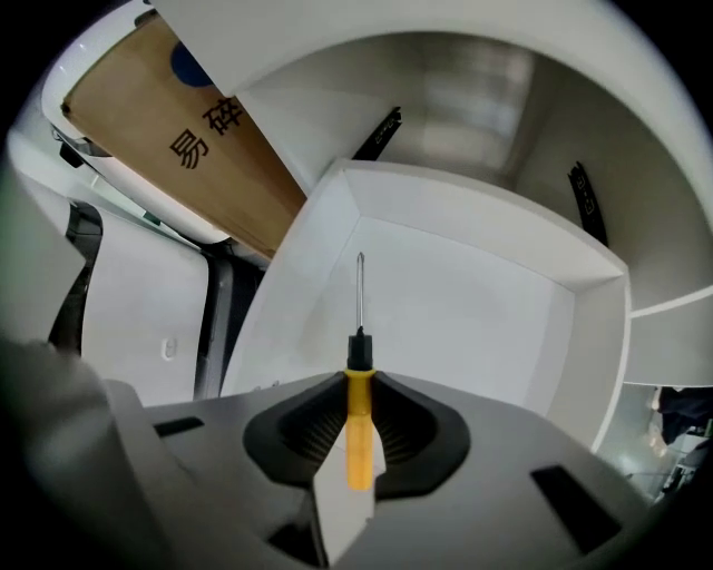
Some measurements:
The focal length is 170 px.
<question>Please compare pixel (270,185) and the screwdriver located at (357,415) and say which is nearer to the camera. Tell me briefly.</question>
<answer>The closer one is the screwdriver located at (357,415).</answer>
<question>How far is the screwdriver located at (357,415) away from the open white drawer located at (479,313) (centimeters)? A rough figure will do. Tell me briefly.</question>
<answer>About 15 centimeters apart.</answer>
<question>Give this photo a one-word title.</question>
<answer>Screwdriver</answer>
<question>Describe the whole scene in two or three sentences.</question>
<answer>A gripper with black pads holds a screwdriver with a yellow and black handle, pointing it over an open, mostly empty white drawer. A brown cardboard box with large black Chinese characters and a blue circle is at the upper left, near some white and black equipment. The view is a wide fisheye one with dark corners.</answer>
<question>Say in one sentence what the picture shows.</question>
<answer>A gripper holds a yellow-handled screwdriver over an open white drawer, with a cardboard box off to the upper left.</answer>
<question>Tell me the distance from the viewpoint to the open white drawer located at (479,313). In centimeters, please. A rough figure will do. Tell me briefly.</question>
<answer>Looks like 15 centimeters.</answer>
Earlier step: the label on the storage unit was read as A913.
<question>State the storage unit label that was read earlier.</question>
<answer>It was A913.</answer>
